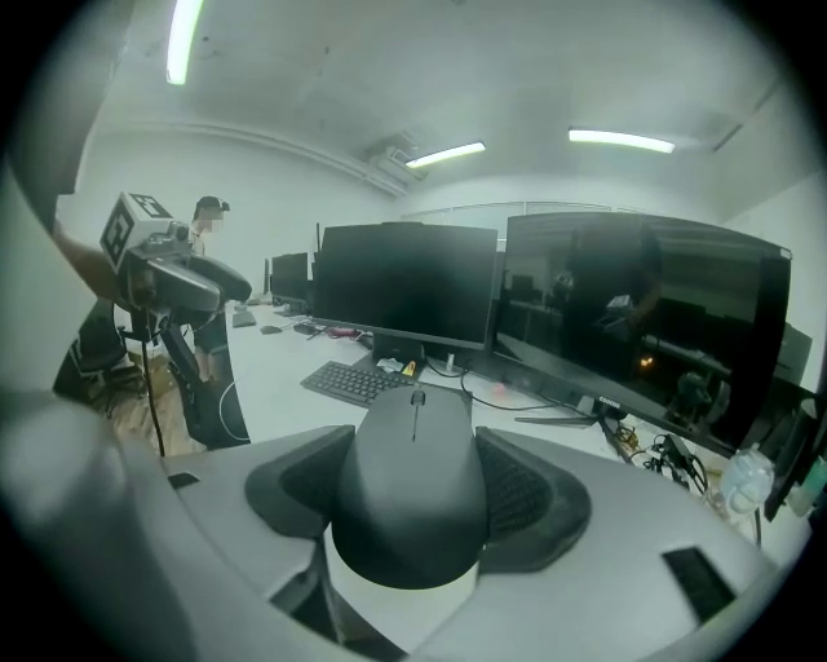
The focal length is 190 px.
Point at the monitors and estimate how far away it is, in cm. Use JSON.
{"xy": [403, 283], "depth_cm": 53.1}
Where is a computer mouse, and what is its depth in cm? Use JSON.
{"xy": [411, 482], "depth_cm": 7.3}
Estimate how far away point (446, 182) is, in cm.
298.4
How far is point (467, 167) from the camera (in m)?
2.702
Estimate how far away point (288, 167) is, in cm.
208.1
